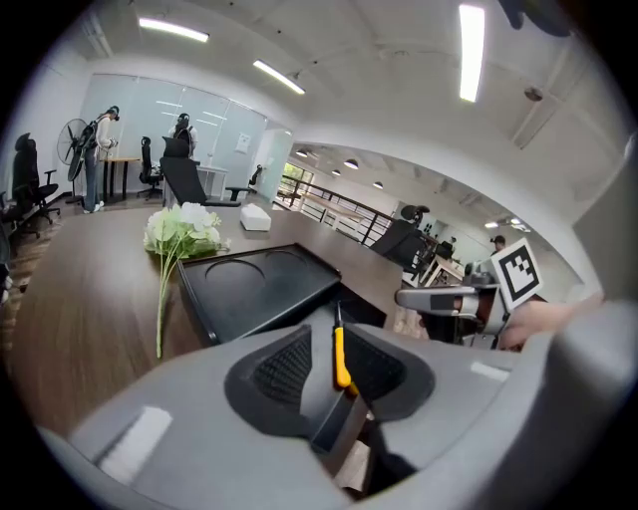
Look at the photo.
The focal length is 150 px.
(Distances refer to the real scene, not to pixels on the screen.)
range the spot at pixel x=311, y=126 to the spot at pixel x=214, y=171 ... 287.4 cm
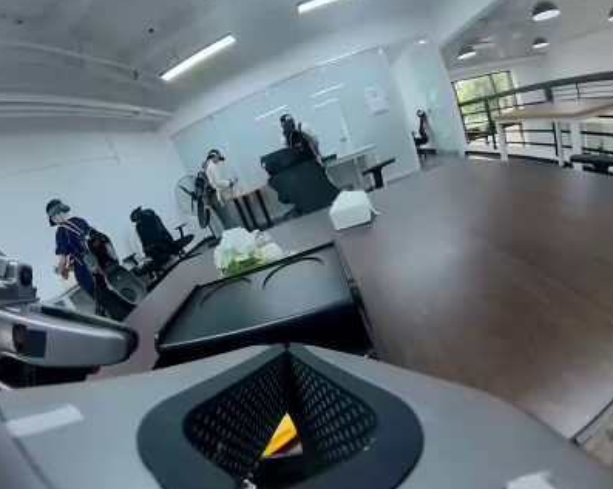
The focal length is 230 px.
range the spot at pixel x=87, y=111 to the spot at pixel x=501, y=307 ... 398.3 cm
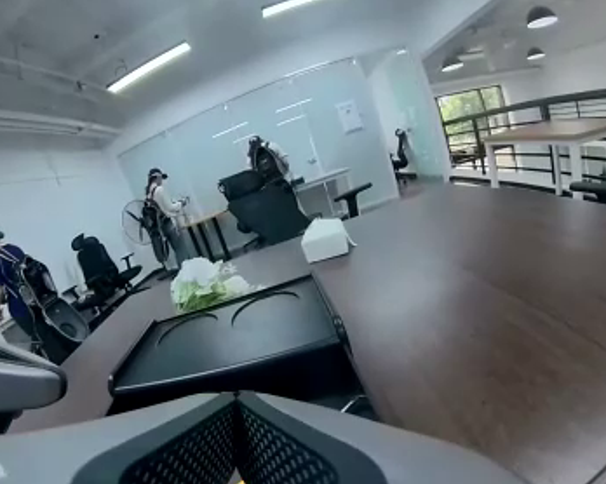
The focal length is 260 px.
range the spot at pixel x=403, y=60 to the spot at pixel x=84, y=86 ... 474.8 cm
